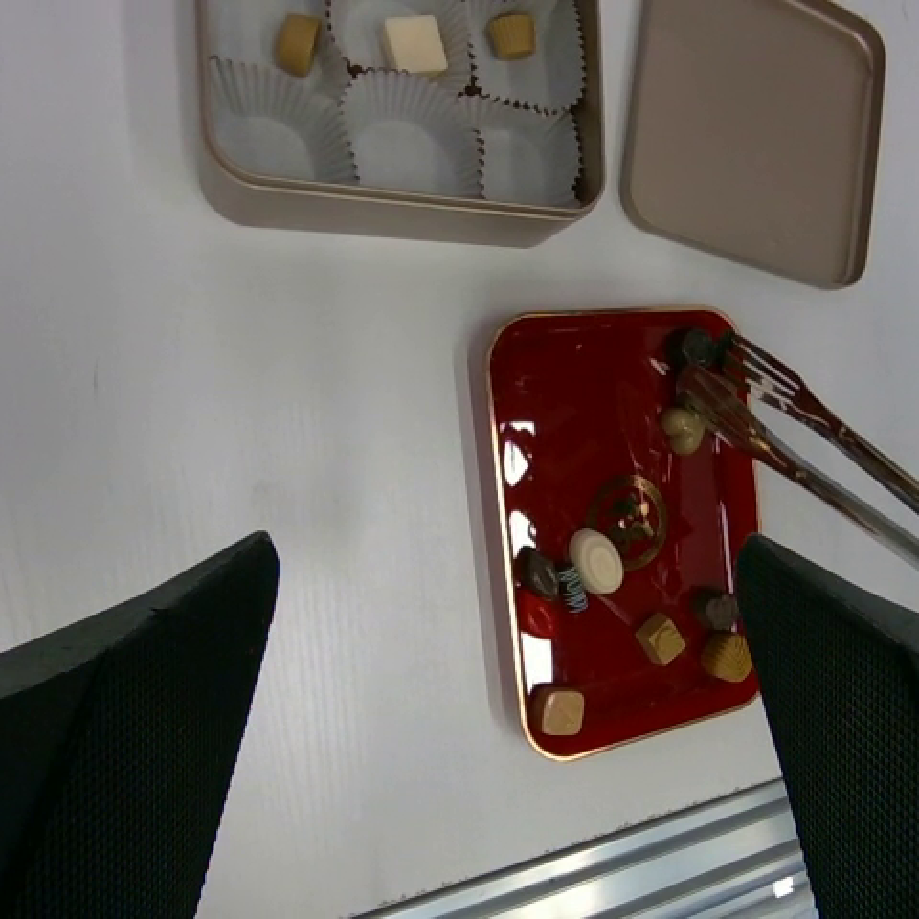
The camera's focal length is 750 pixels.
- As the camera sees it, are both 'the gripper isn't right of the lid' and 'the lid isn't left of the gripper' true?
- Yes
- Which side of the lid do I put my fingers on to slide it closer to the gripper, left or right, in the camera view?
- Right
